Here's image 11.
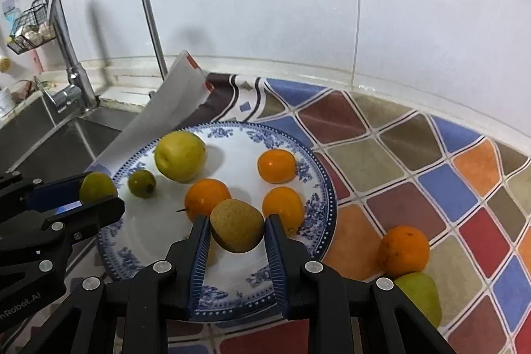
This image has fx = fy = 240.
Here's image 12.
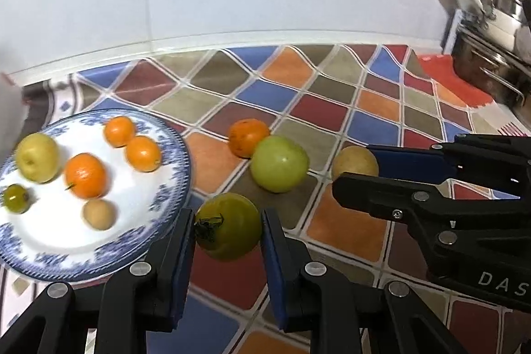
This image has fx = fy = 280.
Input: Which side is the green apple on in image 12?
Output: left
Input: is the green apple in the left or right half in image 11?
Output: left
